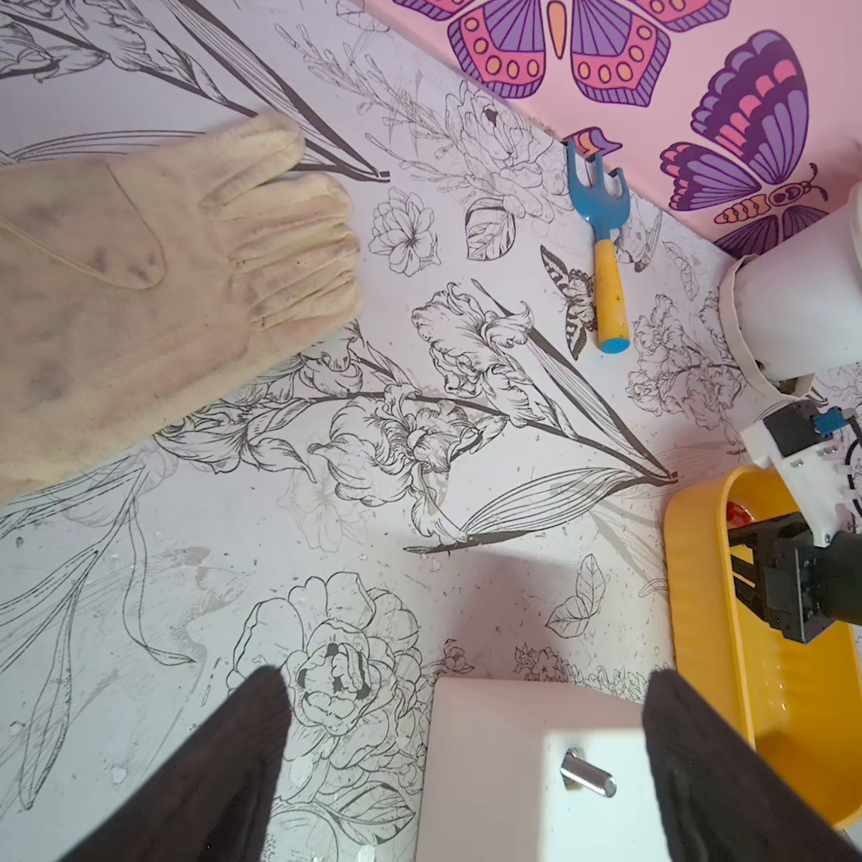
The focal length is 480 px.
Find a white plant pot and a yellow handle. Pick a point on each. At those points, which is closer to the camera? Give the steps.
White plant pot: at (820, 315), depth ≈ 45.8 cm
Yellow handle: at (615, 333), depth ≈ 40.6 cm
Comparison: 40.6 < 45.8
Closer: yellow handle
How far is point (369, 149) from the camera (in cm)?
34.4
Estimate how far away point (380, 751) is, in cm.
26.0
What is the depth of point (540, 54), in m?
0.421
